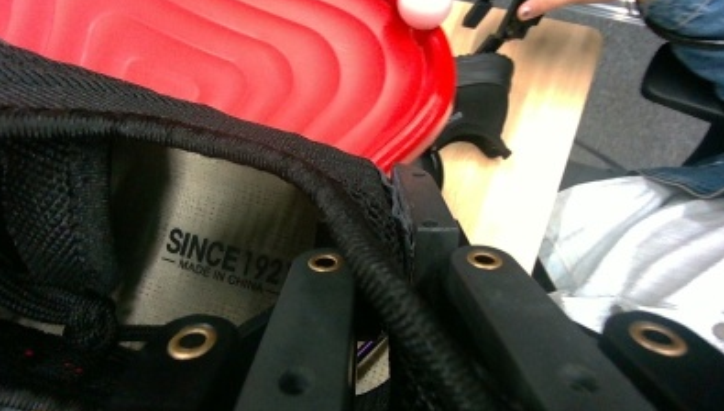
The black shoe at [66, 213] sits 11 cm from the camera.
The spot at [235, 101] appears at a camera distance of 22 cm.
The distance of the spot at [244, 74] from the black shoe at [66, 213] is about 14 cm.
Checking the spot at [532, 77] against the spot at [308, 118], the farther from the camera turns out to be the spot at [532, 77].
